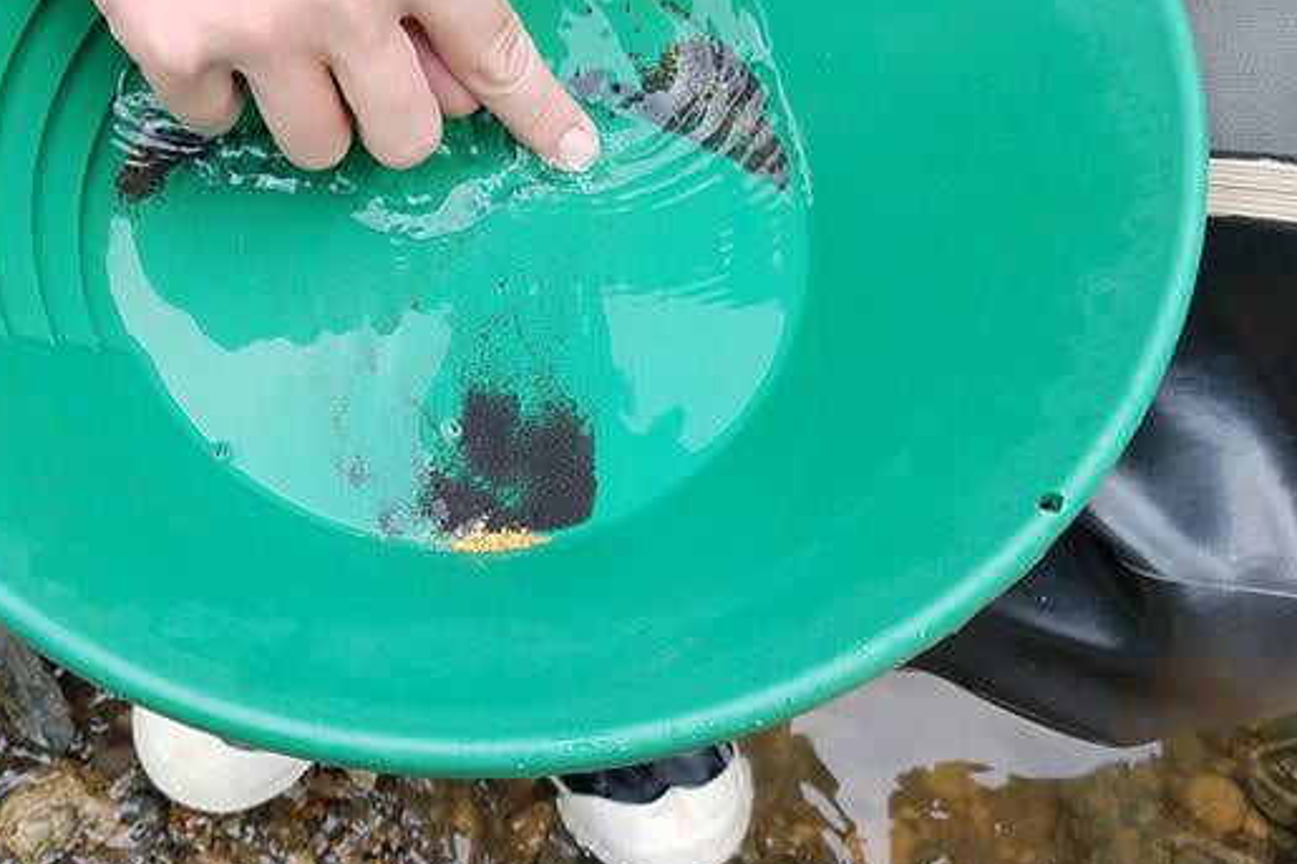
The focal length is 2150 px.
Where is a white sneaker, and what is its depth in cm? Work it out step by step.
Pixel: (663, 814)
Edge pixels: (565, 824), (754, 804)
Span in pixels = √((754 − 565)² + (824 − 804)²) = 190 px
Physical span ≈ 8.4 cm
Depth = focal length × physical span ÷ span in pixels = 2150 × 8.4 ÷ 190 = 95.1 cm
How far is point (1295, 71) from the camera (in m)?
0.777
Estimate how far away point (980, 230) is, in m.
0.730
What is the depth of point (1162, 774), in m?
0.992
